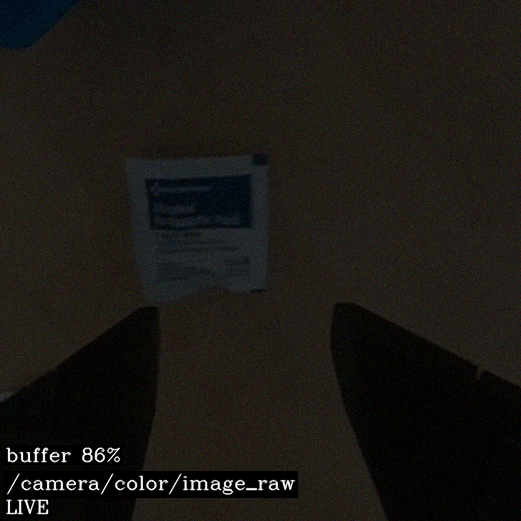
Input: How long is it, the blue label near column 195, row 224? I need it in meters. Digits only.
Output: 0.034
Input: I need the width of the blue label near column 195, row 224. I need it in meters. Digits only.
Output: 0.017
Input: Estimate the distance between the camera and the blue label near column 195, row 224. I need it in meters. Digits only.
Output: 0.177
